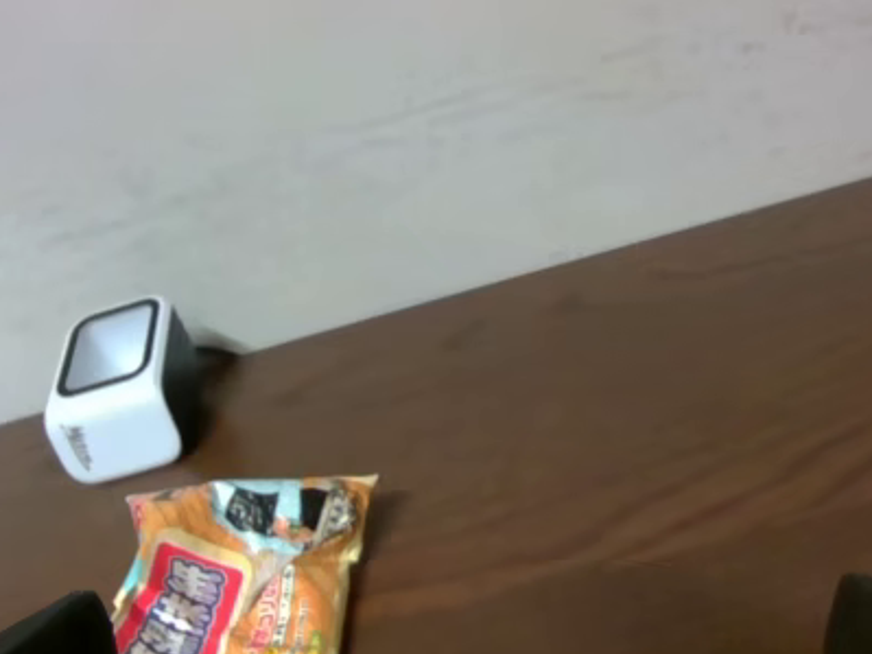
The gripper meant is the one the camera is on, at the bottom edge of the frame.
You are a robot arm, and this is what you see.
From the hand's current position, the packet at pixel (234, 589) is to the left.
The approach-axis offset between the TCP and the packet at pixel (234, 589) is 18 cm.
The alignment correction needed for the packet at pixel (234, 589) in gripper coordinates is 10 cm to the left and 14 cm down.
